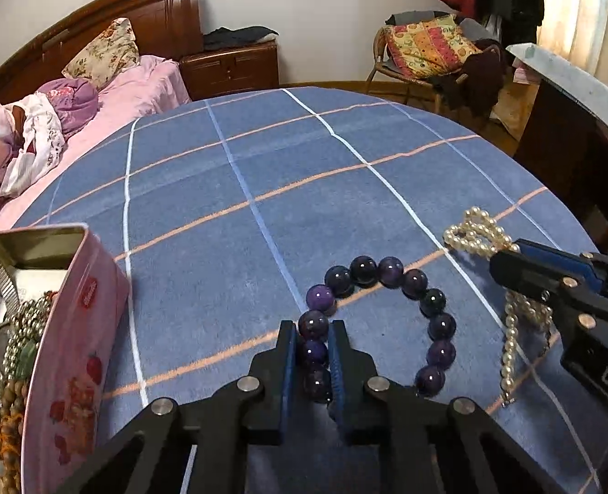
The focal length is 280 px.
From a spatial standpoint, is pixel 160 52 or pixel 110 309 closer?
pixel 110 309

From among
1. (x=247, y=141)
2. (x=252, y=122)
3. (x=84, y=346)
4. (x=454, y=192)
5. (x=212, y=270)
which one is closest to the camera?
(x=84, y=346)

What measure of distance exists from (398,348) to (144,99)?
3.772ft

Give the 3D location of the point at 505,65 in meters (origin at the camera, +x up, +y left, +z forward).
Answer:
(0.799, -0.863, 0.796)

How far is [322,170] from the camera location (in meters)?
0.201

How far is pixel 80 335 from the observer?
0.097 metres

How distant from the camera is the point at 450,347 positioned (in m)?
0.111

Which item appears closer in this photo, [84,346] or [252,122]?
[84,346]

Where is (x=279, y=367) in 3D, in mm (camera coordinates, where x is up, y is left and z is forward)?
(-40, 8, 88)

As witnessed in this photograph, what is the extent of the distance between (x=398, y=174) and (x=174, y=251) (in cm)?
16.4

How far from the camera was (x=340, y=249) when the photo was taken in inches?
6.26

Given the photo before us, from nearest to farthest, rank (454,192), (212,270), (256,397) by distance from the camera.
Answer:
1. (256,397)
2. (212,270)
3. (454,192)

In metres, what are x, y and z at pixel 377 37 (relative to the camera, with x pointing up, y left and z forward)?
(1.030, -0.349, 1.069)

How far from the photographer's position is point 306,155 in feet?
0.700

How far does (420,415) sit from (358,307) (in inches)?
3.04

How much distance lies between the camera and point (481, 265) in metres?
0.147

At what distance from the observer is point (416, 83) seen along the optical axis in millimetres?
973

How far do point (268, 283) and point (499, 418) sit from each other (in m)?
0.139

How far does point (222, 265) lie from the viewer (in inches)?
6.08

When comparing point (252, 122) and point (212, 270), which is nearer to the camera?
point (212, 270)

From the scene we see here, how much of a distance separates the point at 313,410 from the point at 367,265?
7.4cm

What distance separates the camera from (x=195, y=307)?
0.139 metres

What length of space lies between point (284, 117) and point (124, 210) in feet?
0.555
